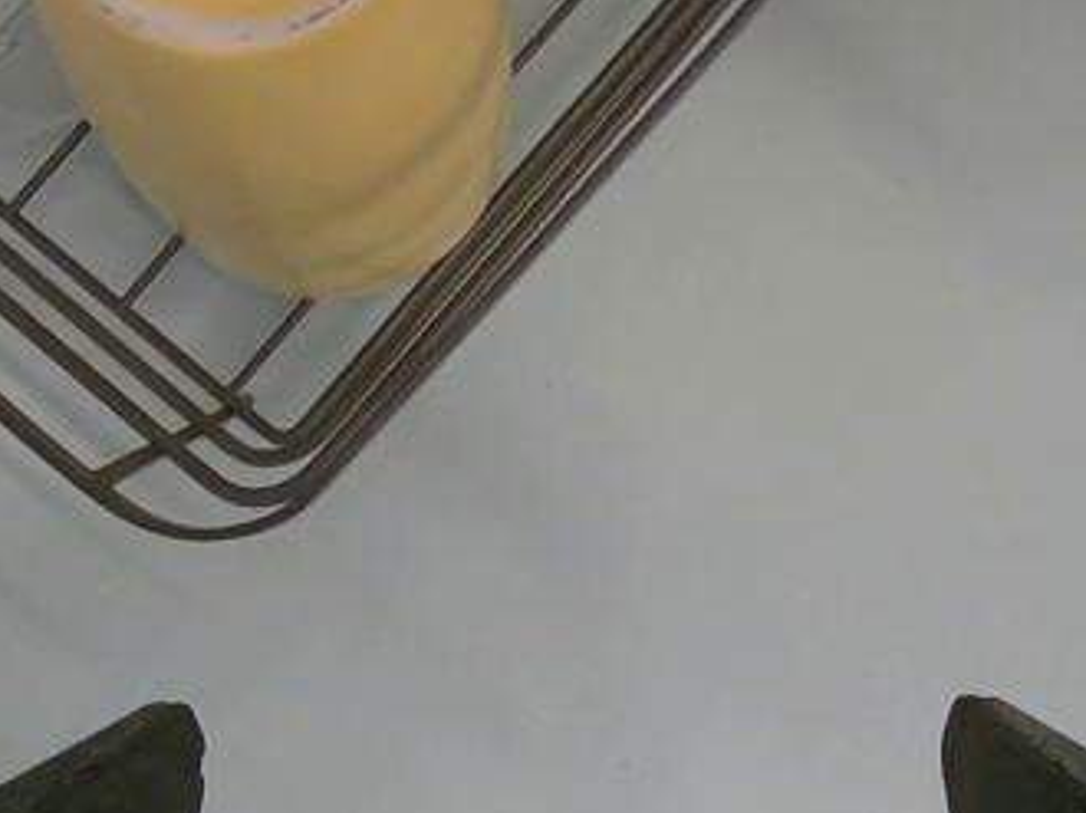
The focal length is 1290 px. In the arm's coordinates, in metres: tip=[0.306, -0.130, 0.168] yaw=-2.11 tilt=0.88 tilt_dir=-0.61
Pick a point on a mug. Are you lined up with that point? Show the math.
Mug: at (271, 31)
Where the gripper would land if lowered vertically: (522, 639)
Error right in the picture ≈ -0.038 m
Error up in the picture ≈ 0.094 m
Picture right, in the arm's axes = (cos(yaw), sin(yaw)) = (cos(-2.11), sin(-2.11)) = (-0.513, -0.858)
Picture up, in the arm's axes = (-sin(yaw), cos(yaw)) = (0.858, -0.513)
Move = error right × picture right + error up × picture up = -0.038 × (-0.513, -0.858) + 0.094 × (0.858, -0.513) = (0.100, -0.016) m
Target = tip + move = (0.306, -0.130) + (0.100, -0.016) = (0.406, -0.146) m
Distance to move = √(0.100² + (-0.016)²) = 0.101 m
Lined up (within 0.02 m)? 0.101 ≥ 0.02, so no
